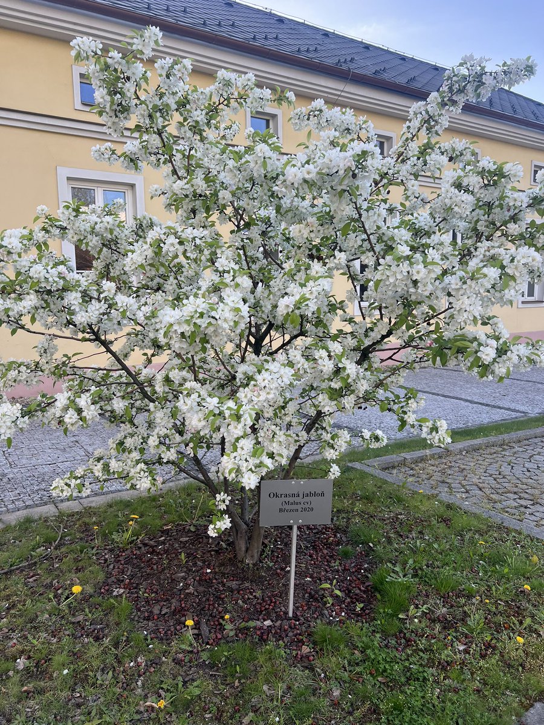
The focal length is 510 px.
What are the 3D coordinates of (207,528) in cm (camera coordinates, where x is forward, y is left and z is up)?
(347, 44, -113)

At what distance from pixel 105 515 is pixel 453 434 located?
157 inches

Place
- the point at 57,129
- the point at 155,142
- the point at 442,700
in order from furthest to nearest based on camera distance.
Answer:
the point at 57,129 > the point at 155,142 > the point at 442,700

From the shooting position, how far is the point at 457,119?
1191cm

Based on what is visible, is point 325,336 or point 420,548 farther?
point 420,548

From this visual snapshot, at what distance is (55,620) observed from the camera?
8.35 ft

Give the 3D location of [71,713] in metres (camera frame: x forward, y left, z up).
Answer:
(2.02, 0.80, -1.39)

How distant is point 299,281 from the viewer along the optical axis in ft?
7.11

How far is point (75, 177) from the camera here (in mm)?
7770

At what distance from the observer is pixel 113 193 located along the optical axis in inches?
324

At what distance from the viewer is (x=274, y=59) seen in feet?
29.7

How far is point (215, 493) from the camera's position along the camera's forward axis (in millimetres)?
2670

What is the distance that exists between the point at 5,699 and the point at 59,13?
8211 mm

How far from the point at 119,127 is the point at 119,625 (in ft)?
8.51

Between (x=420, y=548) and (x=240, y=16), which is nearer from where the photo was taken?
(x=420, y=548)

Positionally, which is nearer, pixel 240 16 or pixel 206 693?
pixel 206 693

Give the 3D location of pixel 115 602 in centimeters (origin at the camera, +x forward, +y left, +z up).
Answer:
(265, 81, -124)

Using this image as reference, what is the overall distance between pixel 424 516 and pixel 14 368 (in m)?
2.87

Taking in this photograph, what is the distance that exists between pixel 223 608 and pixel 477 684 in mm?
1215

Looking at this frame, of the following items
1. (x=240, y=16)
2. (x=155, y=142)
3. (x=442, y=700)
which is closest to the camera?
(x=442, y=700)

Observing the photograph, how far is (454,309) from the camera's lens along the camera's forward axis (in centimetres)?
204

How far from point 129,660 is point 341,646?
0.96m

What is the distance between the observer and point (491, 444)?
5.68 metres
